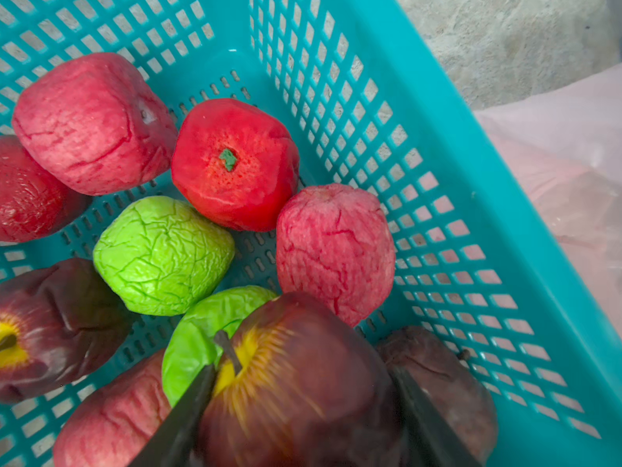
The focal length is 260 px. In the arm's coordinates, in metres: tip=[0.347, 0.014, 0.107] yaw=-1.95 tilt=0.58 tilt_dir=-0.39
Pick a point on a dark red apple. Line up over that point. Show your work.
Dark red apple: pixel (305, 407)
Where the gripper would land: (316, 381)
Error right in the picture ≈ -0.004 m
Error up in the picture ≈ 0.006 m, ignoring height (the point only appears below the landing spot because of the viewpoint)
Picture right, in the arm's axes = (cos(yaw), sin(yaw)) = (cos(-1.95), sin(-1.95)) = (-0.370, -0.929)
Picture up, in the arm's axes = (-sin(yaw), cos(yaw)) = (0.929, -0.370)
Move = error right × picture right + error up × picture up = -0.004 × (-0.370, -0.929) + 0.006 × (0.929, -0.370) = (0.007, 0.001) m
New position = tip + move = (0.347, 0.014) + (0.007, 0.001) = (0.354, 0.015) m
Distance to move = √(0.007² + 0.001²) = 0.007 m
Lined up before the move (within 0.02 m)? 0.007 < 0.02, so yes
